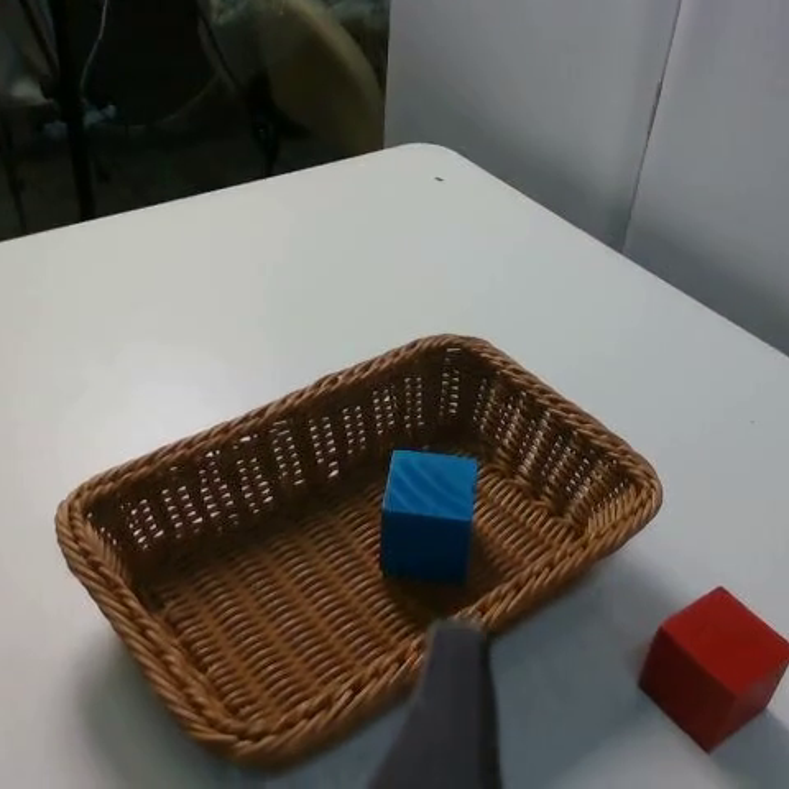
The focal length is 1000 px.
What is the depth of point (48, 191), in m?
2.43
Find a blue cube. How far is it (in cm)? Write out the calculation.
Location: (429, 513)
Opposite edges: (422, 580), (433, 453)
Size in pixels = sqrt((433 - 422)^2 + (580 - 453)^2) = 127 px
True size: about 7.2 cm
Distance from the camera = focal length * true size / size in pixels = 1000 * 7.2 / 127 = 56.7 cm
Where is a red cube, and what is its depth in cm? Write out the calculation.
Location: (715, 664)
Opposite edges: (666, 714), (760, 620)
Size in pixels = sqrt((760 - 666)^2 + (714 - 620)^2) = 133 px
True size: about 6.8 cm
Distance from the camera = focal length * true size / size in pixels = 1000 * 6.8 / 133 = 51.1 cm
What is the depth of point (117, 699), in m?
0.51
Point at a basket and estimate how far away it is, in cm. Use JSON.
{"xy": [79, 535], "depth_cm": 50.3}
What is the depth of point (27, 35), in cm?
237.1
